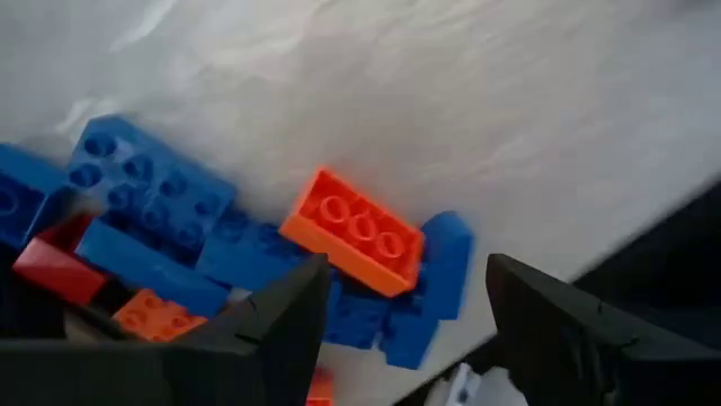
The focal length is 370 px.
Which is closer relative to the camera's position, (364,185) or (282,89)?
(282,89)

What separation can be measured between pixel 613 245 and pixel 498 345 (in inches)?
3.62

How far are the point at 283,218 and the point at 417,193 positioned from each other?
7.1cm

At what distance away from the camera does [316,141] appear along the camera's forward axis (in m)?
0.18

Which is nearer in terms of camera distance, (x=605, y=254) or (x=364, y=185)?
(x=364, y=185)

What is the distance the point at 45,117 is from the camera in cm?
16.4

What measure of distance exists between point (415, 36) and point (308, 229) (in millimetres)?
98

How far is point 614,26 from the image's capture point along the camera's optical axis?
16.8 cm

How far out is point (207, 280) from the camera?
0.16 meters

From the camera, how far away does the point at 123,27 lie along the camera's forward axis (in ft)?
0.50

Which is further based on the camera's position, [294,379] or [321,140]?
[321,140]

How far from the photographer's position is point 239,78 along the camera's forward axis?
0.16 metres

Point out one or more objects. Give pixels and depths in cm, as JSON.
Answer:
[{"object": "orange block", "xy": [355, 230], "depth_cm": 16.4}]

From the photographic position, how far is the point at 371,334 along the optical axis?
190mm

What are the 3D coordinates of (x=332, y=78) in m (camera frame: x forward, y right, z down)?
(0.167, -0.014, -0.059)

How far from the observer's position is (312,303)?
89 millimetres

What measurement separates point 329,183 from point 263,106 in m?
0.05

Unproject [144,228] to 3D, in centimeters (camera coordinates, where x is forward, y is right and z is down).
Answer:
(16.3, -9.9, 0.9)
